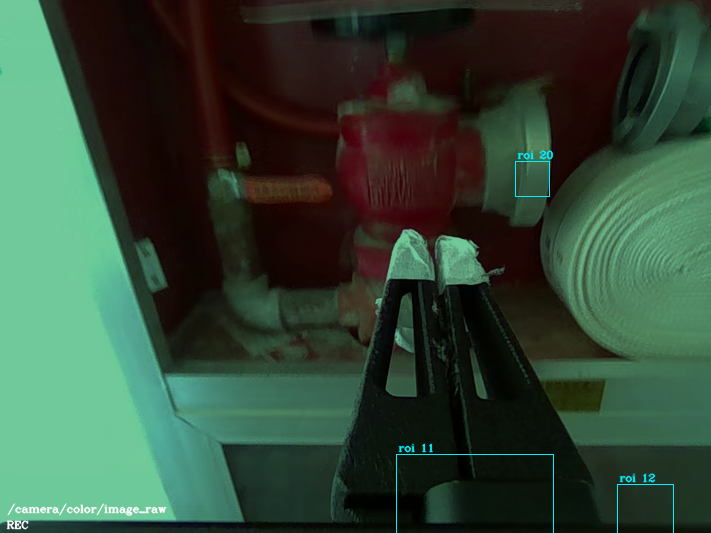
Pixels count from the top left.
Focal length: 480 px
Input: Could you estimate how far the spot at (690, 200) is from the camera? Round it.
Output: 33 centimeters
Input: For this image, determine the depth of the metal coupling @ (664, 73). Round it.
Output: 30 centimeters
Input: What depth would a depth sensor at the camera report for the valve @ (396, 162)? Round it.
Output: 34 centimeters
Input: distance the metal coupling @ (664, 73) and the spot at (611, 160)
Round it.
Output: 7 centimeters
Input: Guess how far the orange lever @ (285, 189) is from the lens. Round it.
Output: 37 centimeters
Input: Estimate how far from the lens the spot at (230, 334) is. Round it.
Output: 48 centimeters
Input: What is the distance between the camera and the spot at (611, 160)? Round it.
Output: 36 centimeters
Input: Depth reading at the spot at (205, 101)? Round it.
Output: 38 centimeters
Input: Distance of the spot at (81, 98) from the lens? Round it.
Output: 32 centimeters
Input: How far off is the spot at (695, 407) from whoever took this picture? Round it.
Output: 35 centimeters
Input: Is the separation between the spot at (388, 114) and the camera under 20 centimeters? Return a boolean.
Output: false
